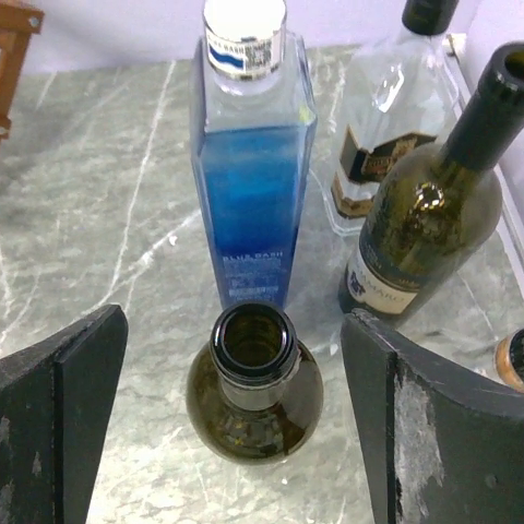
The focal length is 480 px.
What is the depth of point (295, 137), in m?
0.222
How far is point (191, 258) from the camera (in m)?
0.483
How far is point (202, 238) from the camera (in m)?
0.493
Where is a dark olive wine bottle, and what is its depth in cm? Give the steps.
Location: (435, 215)
Edges: (411, 151), (496, 225)
Size in pixels = √((496 - 411)² + (225 - 151)²) = 113 px
Physical size ≈ 6.6 cm
Distance = focal length × physical size / size in pixels = 480 × 6.6 / 113 = 28.0 cm
